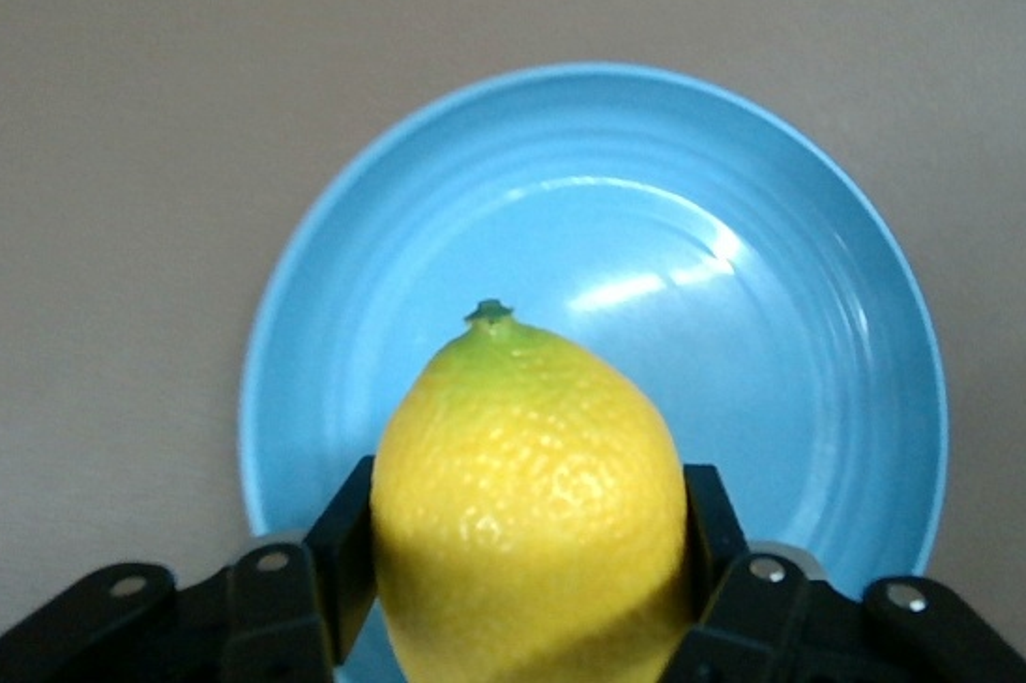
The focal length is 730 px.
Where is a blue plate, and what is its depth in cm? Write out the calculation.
Location: (659, 223)
Endpoints: (273, 280), (937, 351)
Apparent size = sqrt((937 - 273)^2 + (351 - 280)^2) = 668 px
True size ≈ 19.1 cm
Distance = focal length * true size / apparent size = 730 * 19.1 / 668 = 20.9 cm
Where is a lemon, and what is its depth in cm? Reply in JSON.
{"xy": [530, 496], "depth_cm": 11.7}
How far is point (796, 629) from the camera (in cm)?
9.9
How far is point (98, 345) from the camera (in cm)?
20.4
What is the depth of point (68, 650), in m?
0.091
